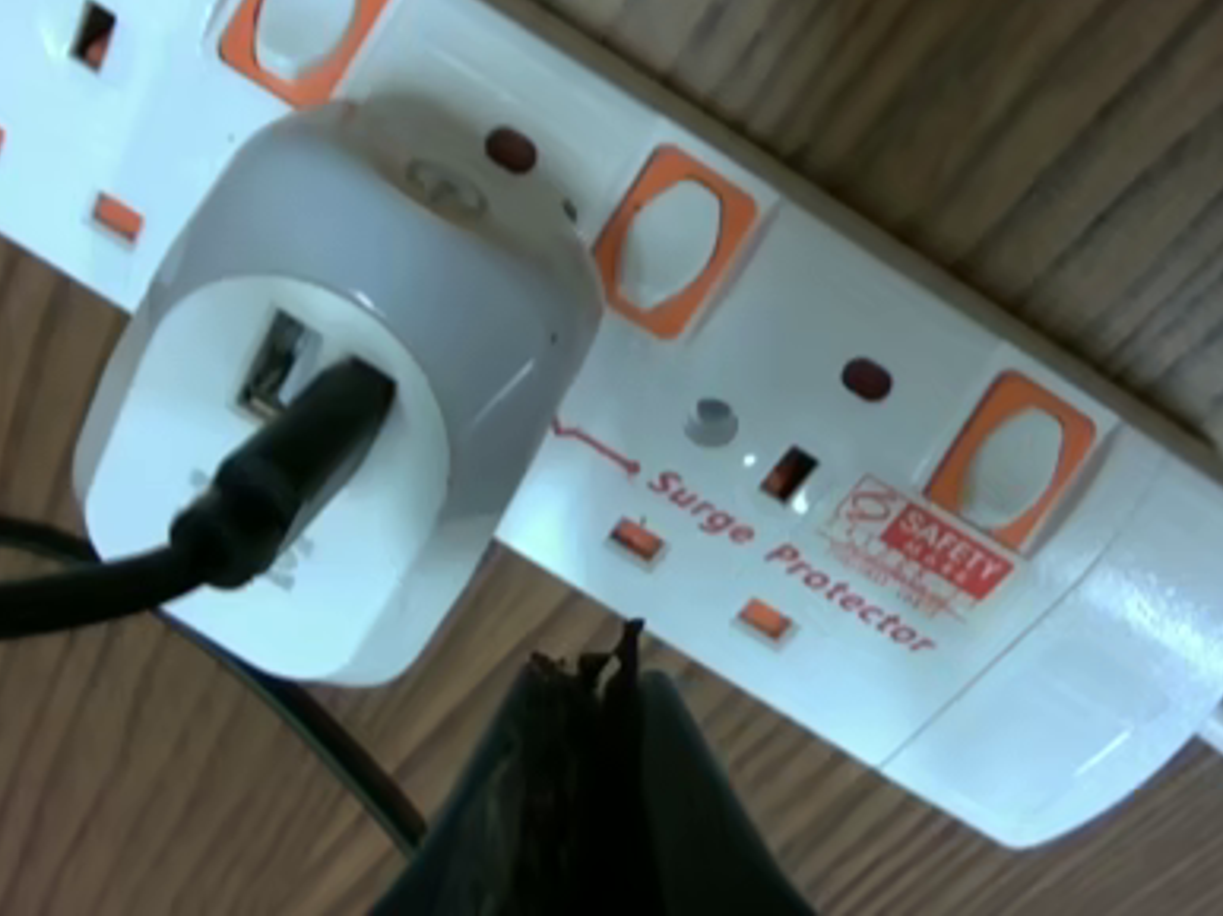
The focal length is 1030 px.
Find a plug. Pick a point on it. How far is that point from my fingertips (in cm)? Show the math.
Where the fingertips would meet: at (616, 719), depth ~ 9.5 cm
Plug: at (369, 261), depth ~ 10.1 cm
Ahead = object depth - fingertip depth = 10.1 - 9.5 = 0.6 cm
Right of the fingertips ~ -2.4 cm
Down from the fingertips ~ -4.3 cm
Straight-line distance = sqrt(ahead**2 + right**2 + down**2) = sqrt(0.6**2 + (-2.4)**2 + (-4.3)**2) = 5.0 cm
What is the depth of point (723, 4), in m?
0.141
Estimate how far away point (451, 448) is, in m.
0.106
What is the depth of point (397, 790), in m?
0.211
